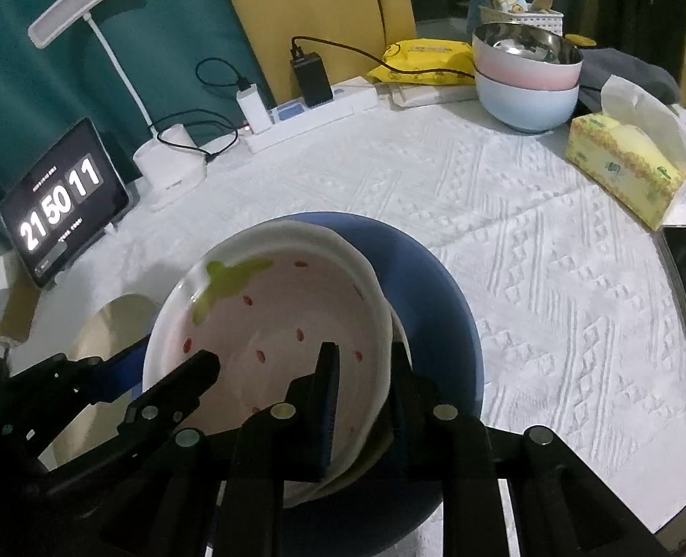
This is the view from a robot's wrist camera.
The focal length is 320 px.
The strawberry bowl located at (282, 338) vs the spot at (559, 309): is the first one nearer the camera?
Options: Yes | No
Yes
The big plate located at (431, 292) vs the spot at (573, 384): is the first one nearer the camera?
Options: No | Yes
Yes
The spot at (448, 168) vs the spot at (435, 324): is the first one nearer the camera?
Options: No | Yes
No
